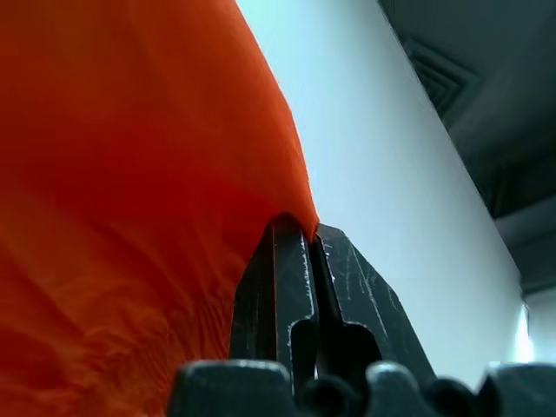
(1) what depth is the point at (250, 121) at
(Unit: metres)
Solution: I'd say 0.083 m.
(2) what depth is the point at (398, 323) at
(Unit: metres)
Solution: I'd say 0.061 m.
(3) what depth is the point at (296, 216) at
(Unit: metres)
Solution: I'd say 0.082 m.
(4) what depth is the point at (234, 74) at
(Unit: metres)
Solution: I'd say 0.080 m.
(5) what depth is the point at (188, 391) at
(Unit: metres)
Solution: I'd say 0.045 m.
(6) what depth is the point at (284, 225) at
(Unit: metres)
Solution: I'd say 0.080 m.
